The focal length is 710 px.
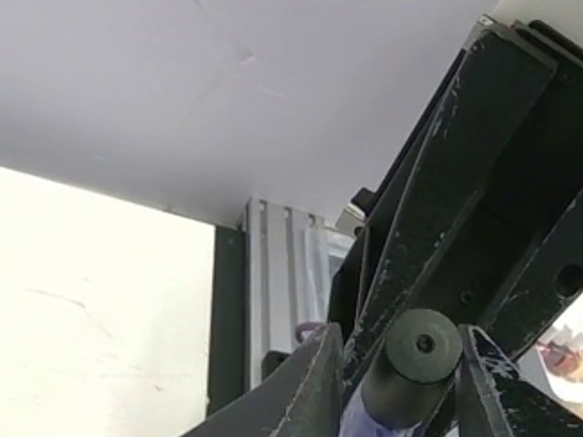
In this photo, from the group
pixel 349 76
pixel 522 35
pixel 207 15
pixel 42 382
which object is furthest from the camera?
pixel 349 76

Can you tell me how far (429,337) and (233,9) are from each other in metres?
0.571

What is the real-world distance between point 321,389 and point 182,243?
61.5 cm

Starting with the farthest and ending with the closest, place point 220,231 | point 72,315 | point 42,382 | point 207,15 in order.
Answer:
point 220,231, point 207,15, point 72,315, point 42,382

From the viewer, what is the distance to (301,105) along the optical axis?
729 millimetres

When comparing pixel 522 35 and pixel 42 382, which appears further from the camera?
pixel 42 382

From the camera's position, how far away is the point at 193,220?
0.750 metres

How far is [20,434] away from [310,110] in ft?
1.299

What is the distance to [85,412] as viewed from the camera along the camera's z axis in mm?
554

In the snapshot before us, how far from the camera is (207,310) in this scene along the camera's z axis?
2.207 ft

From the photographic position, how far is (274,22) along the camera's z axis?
667mm

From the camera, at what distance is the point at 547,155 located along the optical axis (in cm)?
19.5

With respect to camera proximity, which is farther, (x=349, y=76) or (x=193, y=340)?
(x=349, y=76)

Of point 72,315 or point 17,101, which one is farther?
point 17,101

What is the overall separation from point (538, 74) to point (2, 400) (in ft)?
1.577

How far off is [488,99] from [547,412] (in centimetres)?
10.9

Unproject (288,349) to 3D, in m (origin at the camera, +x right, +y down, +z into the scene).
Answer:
(-0.002, 0.125, 0.676)

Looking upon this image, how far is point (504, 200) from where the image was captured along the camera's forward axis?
0.206 meters

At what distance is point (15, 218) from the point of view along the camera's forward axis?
0.661 metres

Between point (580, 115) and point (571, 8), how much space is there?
0.095 ft

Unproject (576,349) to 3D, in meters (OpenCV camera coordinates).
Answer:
(0.331, 0.153, 0.777)

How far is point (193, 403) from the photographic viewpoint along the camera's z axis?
59.6 centimetres

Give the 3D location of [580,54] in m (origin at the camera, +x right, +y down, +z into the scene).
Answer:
(0.080, -0.046, 0.188)
